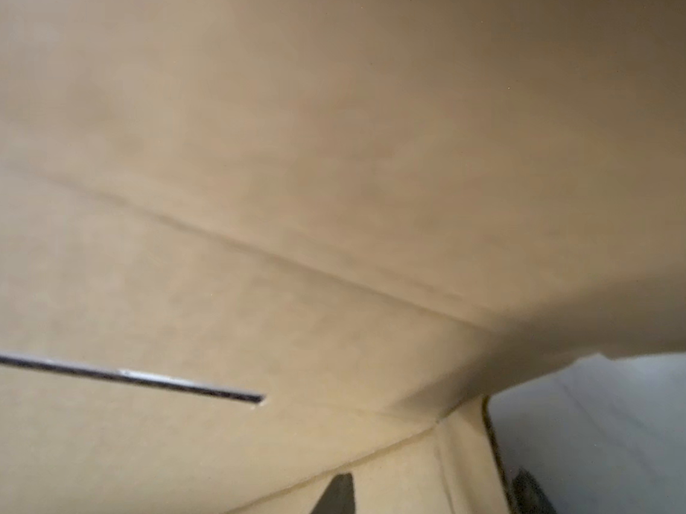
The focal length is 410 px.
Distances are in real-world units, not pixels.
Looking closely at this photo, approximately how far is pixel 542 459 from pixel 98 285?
9.5 cm

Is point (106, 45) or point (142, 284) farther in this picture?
point (142, 284)

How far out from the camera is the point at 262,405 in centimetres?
10.7

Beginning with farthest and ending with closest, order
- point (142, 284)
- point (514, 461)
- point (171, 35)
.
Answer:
point (514, 461) > point (142, 284) > point (171, 35)

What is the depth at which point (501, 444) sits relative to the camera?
0.334 ft

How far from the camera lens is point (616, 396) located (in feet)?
0.255

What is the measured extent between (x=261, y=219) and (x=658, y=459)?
3.34 inches

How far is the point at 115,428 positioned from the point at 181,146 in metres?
0.098

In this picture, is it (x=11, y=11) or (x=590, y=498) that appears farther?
(x=590, y=498)

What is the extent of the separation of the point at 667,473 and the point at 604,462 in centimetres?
1.3

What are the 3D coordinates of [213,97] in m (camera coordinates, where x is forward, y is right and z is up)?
(0.042, -0.012, 0.014)

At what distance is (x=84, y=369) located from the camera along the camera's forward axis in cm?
9.0

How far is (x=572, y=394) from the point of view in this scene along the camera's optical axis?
8.6 cm

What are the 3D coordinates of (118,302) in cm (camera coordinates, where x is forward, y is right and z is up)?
(6.8, -3.1, -0.6)

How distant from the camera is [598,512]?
7.8cm

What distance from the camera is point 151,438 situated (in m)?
0.126

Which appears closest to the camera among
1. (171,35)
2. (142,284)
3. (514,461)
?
(171,35)

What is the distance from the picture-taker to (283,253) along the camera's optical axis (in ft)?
0.186

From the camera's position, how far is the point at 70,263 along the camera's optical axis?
2.39 inches

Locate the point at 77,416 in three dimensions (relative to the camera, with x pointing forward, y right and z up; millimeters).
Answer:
(111, -60, -35)

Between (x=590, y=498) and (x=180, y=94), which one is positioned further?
(x=590, y=498)

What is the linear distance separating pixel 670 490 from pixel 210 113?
0.318ft

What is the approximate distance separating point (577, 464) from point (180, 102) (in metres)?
0.098
